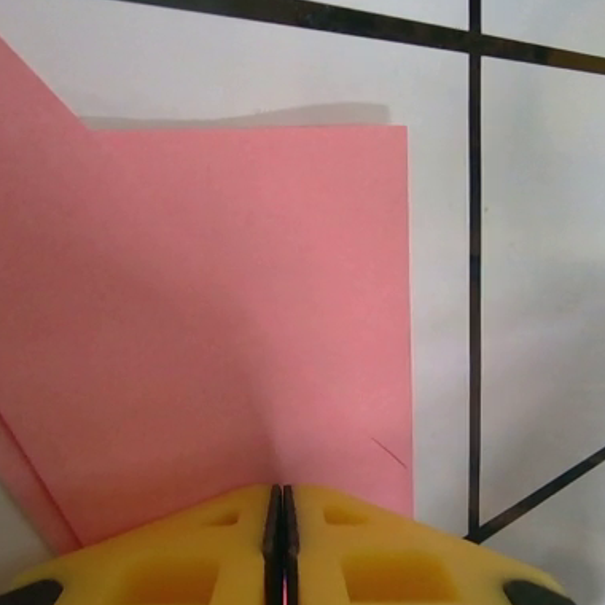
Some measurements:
Figure out the three-component gripper-frame offset to the pink paper at (174, 306).
(A) 1 centimeter to the left, then 3 centimeters up, then 0 centimeters forward
(B) 1 centimeter to the left, then 3 centimeters down, then 0 centimeters forward
Answer:
(A) 1 centimeter to the left, then 3 centimeters up, then 0 centimeters forward
